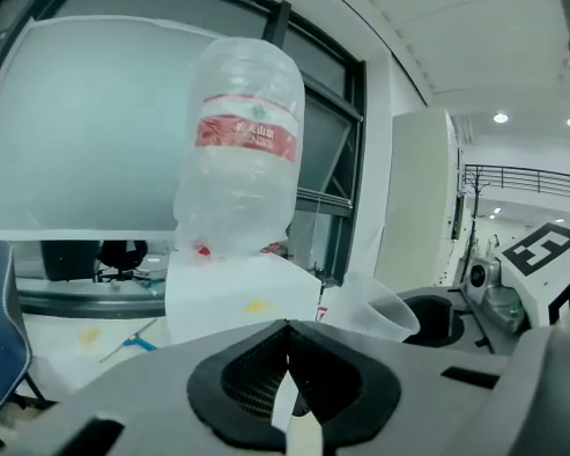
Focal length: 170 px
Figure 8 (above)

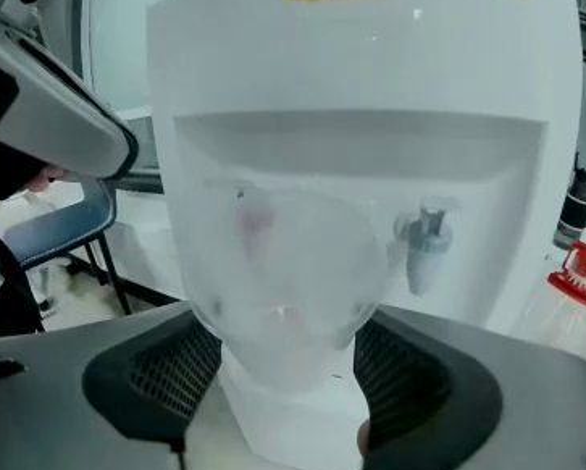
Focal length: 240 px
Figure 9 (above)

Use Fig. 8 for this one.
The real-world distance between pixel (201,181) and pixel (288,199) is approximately 17 cm.
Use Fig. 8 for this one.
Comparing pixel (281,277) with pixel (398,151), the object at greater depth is pixel (398,151).
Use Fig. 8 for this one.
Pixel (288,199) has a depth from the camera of 37 cm.
